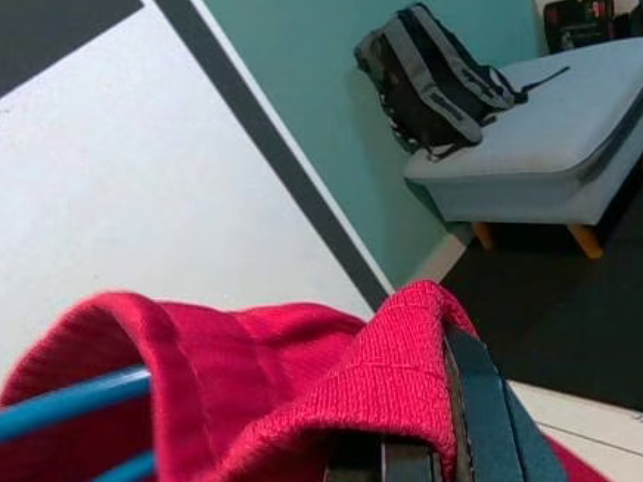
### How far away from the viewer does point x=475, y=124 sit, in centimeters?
Approximately 137.0 centimeters

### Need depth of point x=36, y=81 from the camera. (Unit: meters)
Approximately 1.085 meters

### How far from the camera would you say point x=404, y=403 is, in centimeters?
Approximately 7.1 centimeters

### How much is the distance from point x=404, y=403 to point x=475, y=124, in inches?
Approximately 54.2 inches

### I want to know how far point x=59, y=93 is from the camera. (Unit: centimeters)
Approximately 110.5 centimeters

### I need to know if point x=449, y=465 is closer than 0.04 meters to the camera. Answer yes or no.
No

